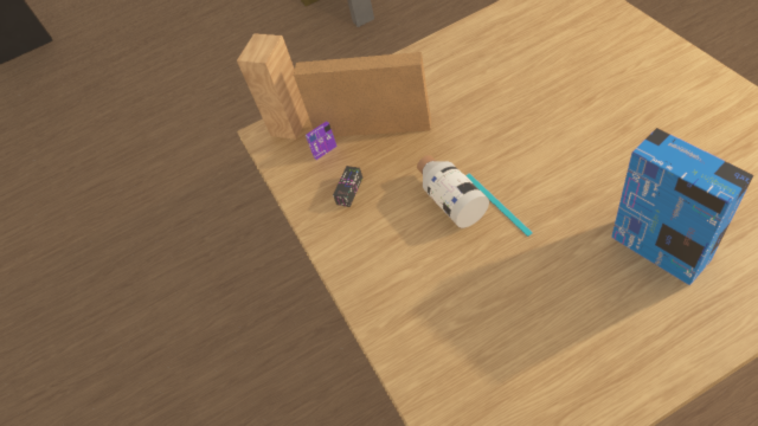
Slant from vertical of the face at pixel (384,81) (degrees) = 0°
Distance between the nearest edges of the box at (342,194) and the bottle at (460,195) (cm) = 9.4 cm
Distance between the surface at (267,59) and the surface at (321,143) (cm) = 16.5 cm
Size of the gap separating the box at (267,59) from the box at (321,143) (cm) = 5.9 cm
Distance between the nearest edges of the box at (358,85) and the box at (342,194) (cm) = 9.0 cm
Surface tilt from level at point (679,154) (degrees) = 0°
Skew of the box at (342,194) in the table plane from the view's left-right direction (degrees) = 71°
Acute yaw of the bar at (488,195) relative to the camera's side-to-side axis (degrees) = 57°
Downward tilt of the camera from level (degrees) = 53°
